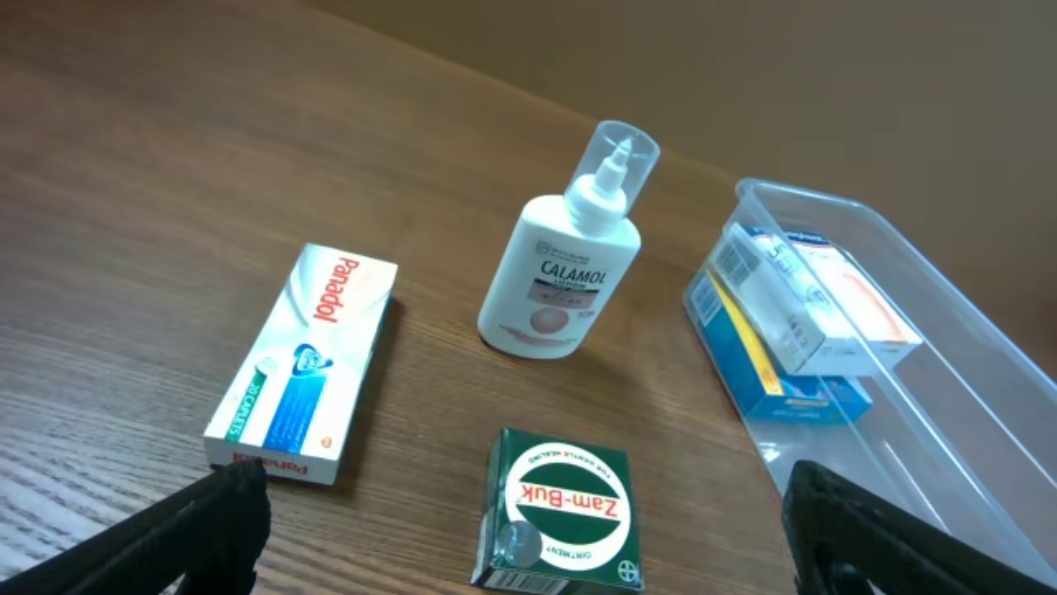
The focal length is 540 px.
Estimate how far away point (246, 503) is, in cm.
8.8
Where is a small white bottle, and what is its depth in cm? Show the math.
Location: (573, 245)
Edge pixels: (522, 211), (623, 273)
Size in pixels = sqrt((623 - 522)^2 + (273 - 211)^2) = 119 px
True size ≈ 6.0 cm
Distance from the camera = focal length * true size / size in pixels = 540 * 6.0 / 119 = 27.2 cm
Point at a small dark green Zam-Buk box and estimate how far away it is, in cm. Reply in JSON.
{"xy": [559, 534], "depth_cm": 21.7}
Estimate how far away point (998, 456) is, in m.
0.296
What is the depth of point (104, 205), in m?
0.291
